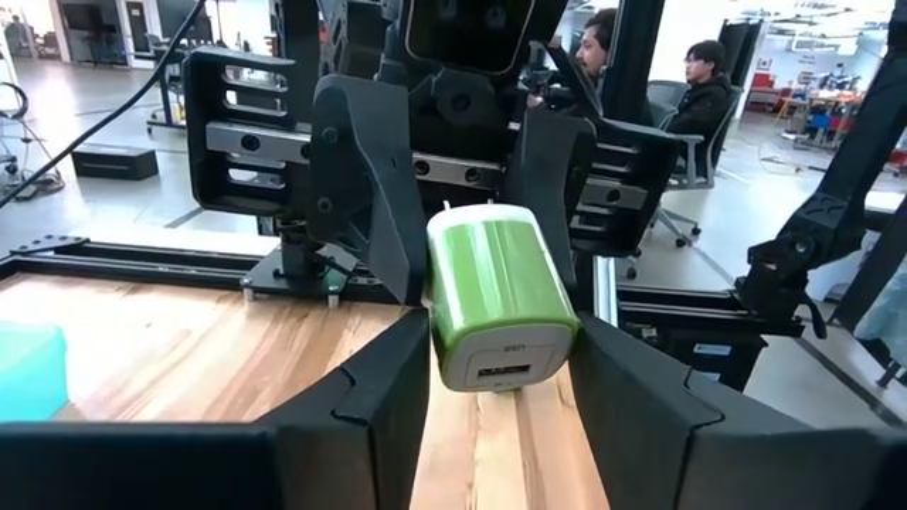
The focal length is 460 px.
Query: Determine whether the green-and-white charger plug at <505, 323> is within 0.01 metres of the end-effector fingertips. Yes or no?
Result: no
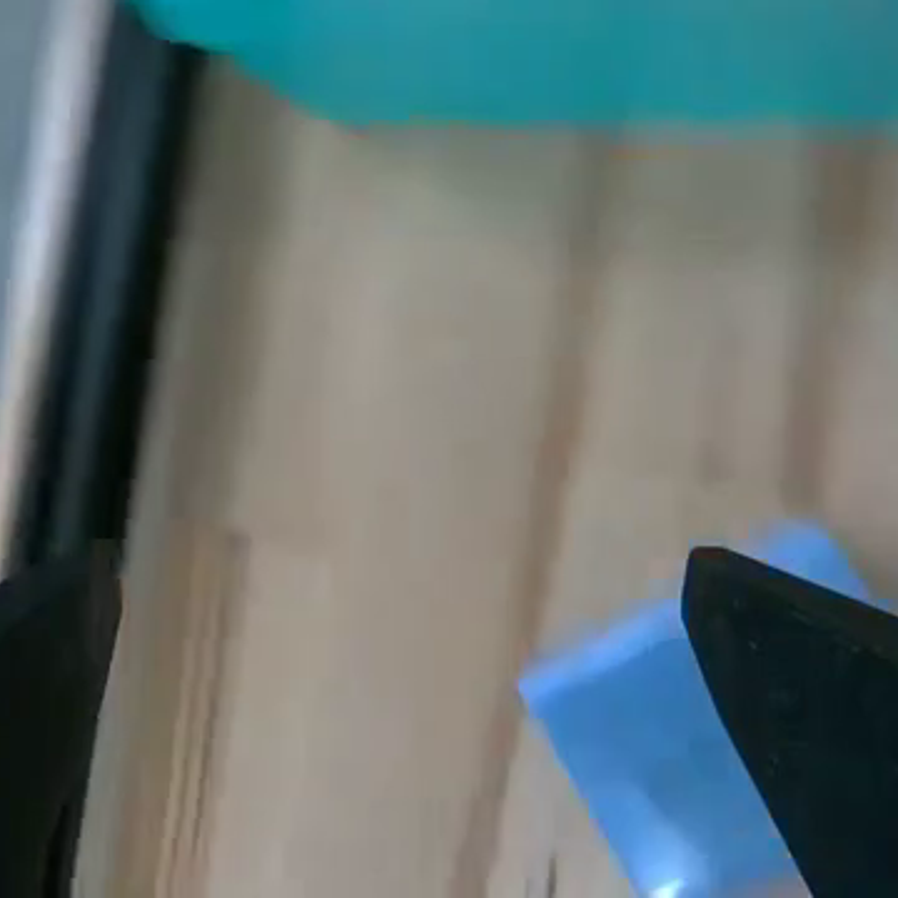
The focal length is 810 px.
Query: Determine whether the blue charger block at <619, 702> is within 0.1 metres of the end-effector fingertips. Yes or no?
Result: yes
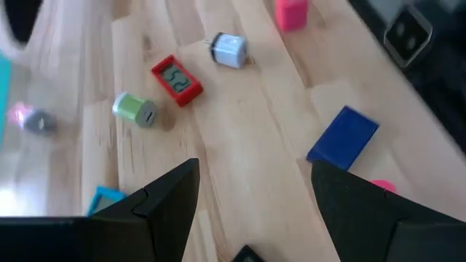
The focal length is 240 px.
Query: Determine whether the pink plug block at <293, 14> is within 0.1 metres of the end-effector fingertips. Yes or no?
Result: no
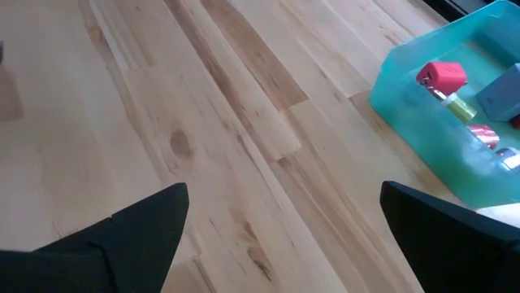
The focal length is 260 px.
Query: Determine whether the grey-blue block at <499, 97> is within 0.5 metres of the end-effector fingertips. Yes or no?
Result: yes
